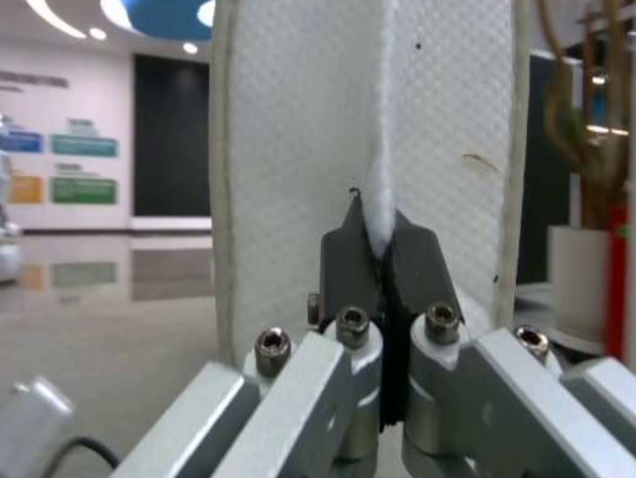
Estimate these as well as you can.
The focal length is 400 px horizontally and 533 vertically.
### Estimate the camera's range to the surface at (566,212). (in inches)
102.9 inches

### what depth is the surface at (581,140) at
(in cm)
178.6 centimetres

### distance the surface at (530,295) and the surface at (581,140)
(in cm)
121.9 centimetres

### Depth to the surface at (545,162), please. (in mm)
2474 millimetres

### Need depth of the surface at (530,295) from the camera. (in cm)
277.3 centimetres

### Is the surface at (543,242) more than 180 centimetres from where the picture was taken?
yes

